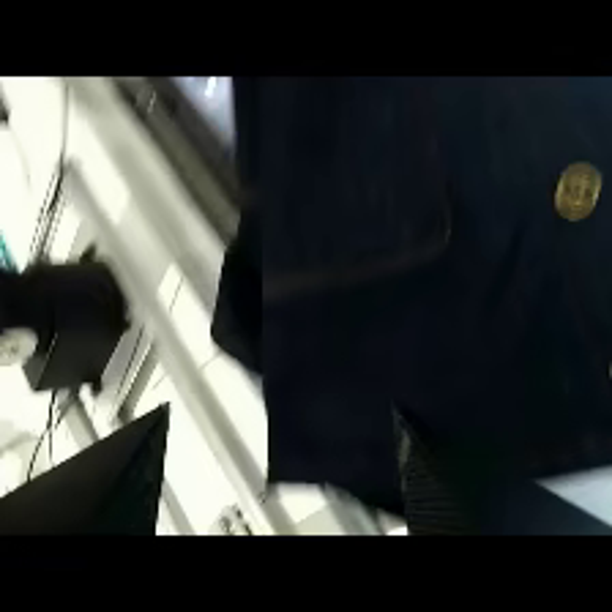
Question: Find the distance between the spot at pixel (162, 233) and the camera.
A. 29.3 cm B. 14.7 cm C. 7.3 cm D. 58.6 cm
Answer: D

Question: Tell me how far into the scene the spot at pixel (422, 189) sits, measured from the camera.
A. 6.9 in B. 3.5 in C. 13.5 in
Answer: C

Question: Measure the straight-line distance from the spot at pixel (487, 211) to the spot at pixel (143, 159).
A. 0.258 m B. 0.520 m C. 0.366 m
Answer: C

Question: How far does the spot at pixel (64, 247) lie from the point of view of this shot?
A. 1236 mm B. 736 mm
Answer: B

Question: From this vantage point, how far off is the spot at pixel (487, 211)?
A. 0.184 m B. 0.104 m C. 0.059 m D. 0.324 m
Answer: D

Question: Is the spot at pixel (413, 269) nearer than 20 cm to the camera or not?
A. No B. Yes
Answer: A

